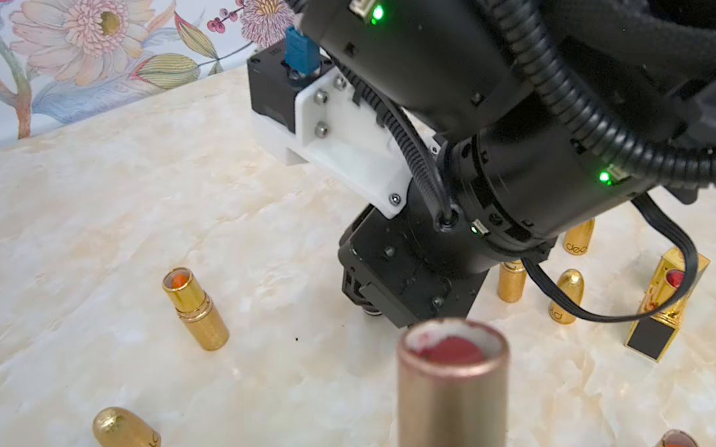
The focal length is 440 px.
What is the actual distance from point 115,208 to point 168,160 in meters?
0.06

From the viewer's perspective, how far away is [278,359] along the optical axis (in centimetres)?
29.8

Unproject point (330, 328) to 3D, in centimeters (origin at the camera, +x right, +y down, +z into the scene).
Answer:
(-1.6, 6.6, 30.7)

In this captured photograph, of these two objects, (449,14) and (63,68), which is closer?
(449,14)

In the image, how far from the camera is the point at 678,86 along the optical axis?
0.09 m

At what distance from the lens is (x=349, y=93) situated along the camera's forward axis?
0.669 feet

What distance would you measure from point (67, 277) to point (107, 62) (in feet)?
0.91

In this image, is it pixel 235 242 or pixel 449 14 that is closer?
pixel 449 14

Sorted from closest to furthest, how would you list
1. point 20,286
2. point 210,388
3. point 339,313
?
1. point 210,388
2. point 339,313
3. point 20,286

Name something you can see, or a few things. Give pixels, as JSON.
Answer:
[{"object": "lipstick", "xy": [451, 424]}]

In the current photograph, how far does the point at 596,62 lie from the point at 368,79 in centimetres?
6.1

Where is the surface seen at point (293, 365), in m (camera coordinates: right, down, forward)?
(-0.037, 0.084, 0.293)

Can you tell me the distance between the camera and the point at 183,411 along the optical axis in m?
0.28

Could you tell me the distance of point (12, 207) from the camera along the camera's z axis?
0.44 m

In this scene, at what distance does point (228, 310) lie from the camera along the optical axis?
0.33 metres

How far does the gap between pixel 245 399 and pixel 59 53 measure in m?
0.43

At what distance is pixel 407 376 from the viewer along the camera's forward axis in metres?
0.06

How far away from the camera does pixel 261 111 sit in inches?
8.64
